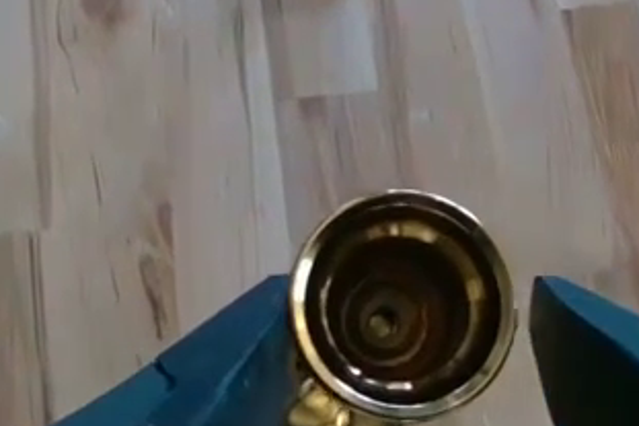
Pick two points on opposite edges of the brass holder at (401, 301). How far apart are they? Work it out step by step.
Actual size ~ 3.1 cm
Edge pixels: (291, 319), (515, 326)
Apparent size = sqrt((515 - 291)**2 + (326 - 319)**2) = 224 px
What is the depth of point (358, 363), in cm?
9.9
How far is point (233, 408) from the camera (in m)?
0.069
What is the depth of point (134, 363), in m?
0.240
